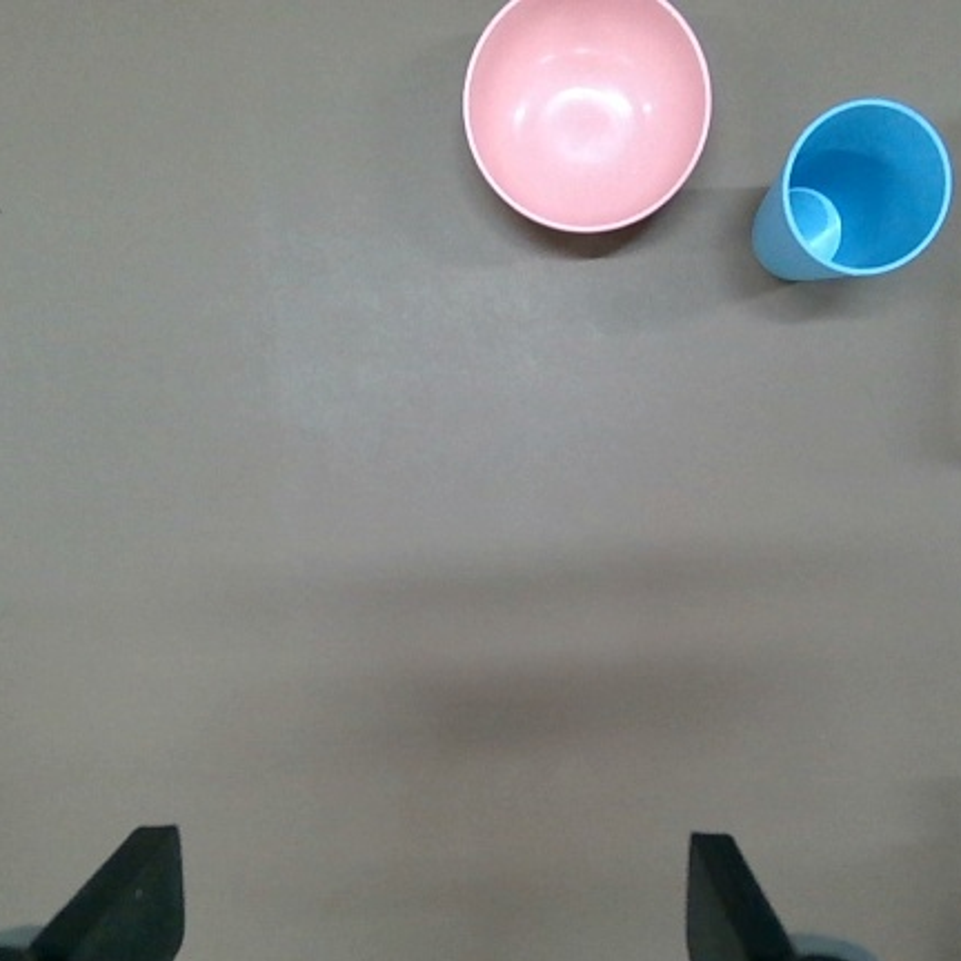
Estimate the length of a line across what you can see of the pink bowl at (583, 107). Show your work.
Actual span ~ 13.6 cm
Opposite edges: (463, 116), (710, 116)
Apparent span = 710 - 463 = 247 px
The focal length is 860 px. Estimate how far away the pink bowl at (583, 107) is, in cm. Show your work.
Distance from the camera = focal length * actual span / apparent span = 860 * 13.6 / 247 = 47.4 cm
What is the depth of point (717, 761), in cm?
57.0
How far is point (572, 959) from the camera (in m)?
0.590
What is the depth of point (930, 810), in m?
0.573
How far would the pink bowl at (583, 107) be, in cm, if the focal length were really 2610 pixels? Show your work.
Distance from the camera = focal length * actual span / apparent span = 2610 * 13.6 / 247 = 143.7 cm
